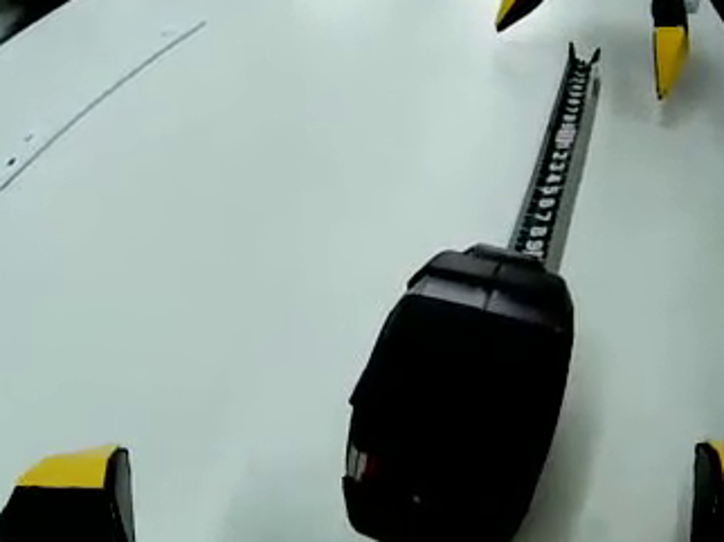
Q1. Give the 3D distance separating the spot at <320, 172> and the spot at <581, 3>. Answer in inches. Tell me briefly.
A1. Roughly 13.7 inches in a straight line.

Q2. Give the 3D distance separating the spot at <374, 181> and the spot at <151, 131>. Answer in inches. Tell me briefly.
A2. Roughly 7.5 inches in a straight line.

Q3. Give the 3D distance separating the spot at <585, 516> and the spot at <655, 534>. Answer in inches. Tell me briefly.
A3. Roughly 1.1 inches in a straight line.

Q4. I wonder if the spot at <151, 131> is further away from the camera than the spot at <160, 30>. Yes or no?
A4. no

Q5. Estimate the distance between the camera and the spot at <585, 516>. Answer in inches. Tell me briefly.
A5. Approximately 5.4 inches.

Q6. Tell me which of the spot at <581, 3> and the spot at <374, 181> is more distant from the lens. Tell me briefly.
A6. The spot at <581, 3> is more distant.

Q7. Estimate how far from the lens the spot at <320, 172> is. Answer in inches. Tell me briefly.
A7. The depth is 10.5 inches.

